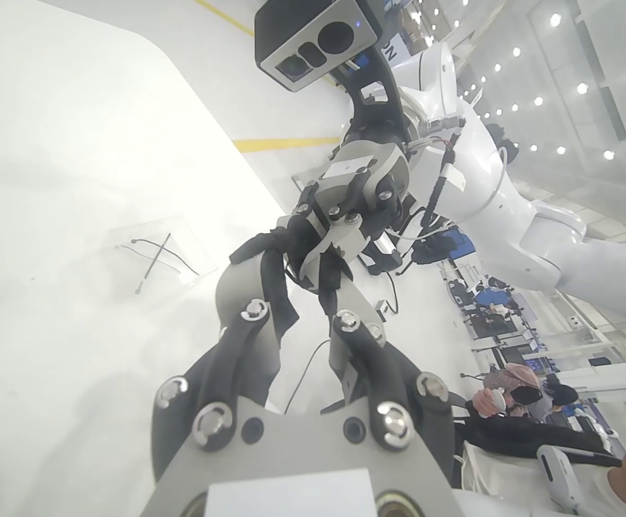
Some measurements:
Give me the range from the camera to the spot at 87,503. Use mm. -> 194 mm
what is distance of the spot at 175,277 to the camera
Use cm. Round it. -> 33 cm
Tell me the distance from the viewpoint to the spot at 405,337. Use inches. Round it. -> 99 in
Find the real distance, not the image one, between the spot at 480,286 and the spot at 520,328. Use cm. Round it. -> 89 cm
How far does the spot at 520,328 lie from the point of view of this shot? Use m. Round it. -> 4.21 m
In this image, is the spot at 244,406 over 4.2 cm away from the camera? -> Yes
